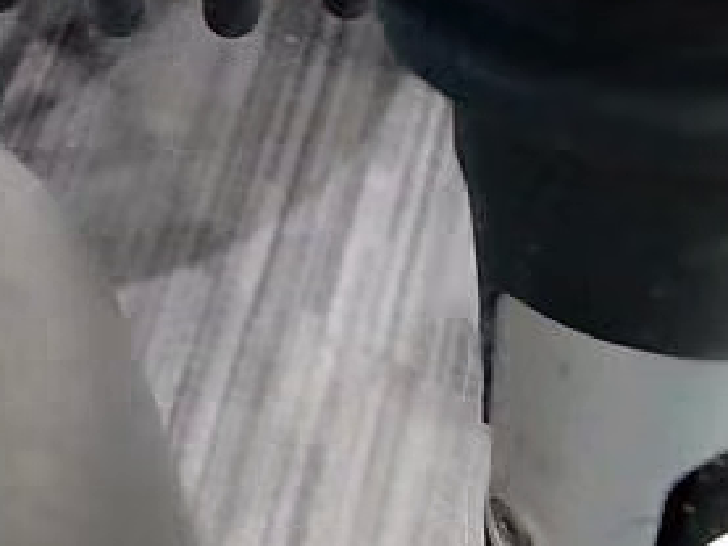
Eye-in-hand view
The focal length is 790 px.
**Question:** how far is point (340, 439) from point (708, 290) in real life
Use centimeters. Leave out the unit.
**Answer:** 55.4

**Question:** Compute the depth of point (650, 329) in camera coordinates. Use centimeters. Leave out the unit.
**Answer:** 7.8

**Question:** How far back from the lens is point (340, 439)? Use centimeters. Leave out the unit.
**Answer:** 61.0

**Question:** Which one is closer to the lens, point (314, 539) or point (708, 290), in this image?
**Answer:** point (708, 290)

